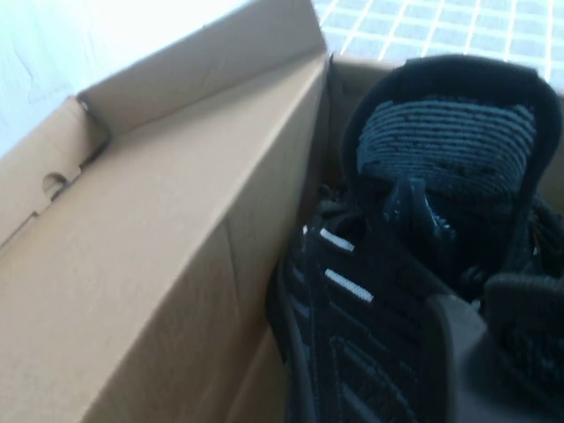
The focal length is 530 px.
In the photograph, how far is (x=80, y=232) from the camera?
0.908 ft

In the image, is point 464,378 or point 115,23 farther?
point 115,23

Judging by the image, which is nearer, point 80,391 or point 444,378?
point 444,378

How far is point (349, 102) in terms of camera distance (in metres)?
0.296

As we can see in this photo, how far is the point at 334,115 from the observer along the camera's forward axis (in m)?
0.306

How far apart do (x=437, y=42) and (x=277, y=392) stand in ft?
1.386

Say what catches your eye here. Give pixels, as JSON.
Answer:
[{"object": "shoe", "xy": [441, 150]}]

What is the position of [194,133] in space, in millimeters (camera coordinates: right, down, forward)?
(-47, -50, 299)

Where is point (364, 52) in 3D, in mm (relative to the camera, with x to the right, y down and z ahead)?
(88, -177, 554)

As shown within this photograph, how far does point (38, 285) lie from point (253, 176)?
114mm

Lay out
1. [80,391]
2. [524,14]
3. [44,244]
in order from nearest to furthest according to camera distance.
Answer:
[80,391] → [44,244] → [524,14]

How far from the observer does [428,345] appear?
90mm

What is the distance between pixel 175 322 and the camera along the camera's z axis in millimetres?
192

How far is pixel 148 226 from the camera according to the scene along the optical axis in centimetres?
23.3

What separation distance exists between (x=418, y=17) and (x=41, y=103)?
0.422 m

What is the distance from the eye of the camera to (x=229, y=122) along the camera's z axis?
0.282 metres

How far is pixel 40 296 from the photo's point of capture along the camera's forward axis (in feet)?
0.782

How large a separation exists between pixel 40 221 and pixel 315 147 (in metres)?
0.180
